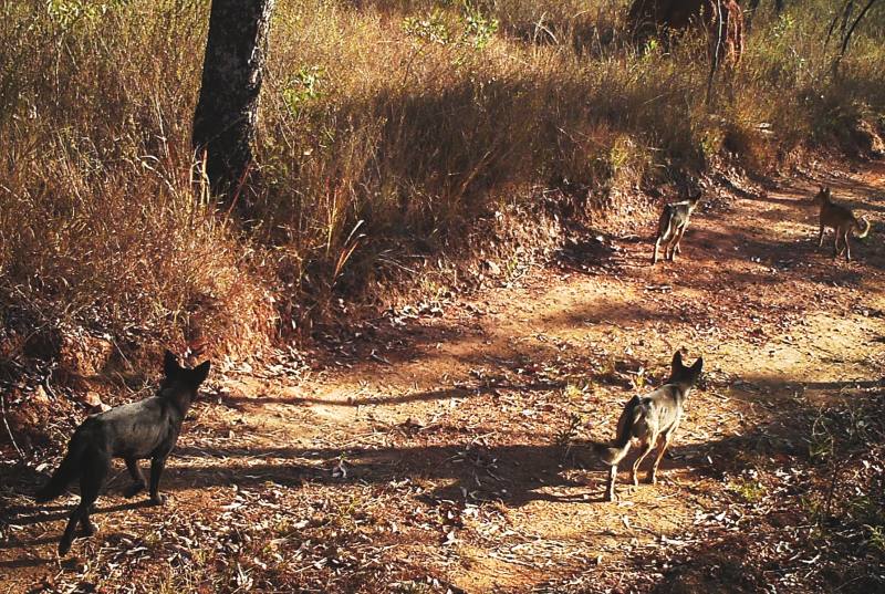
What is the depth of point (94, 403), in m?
5.211
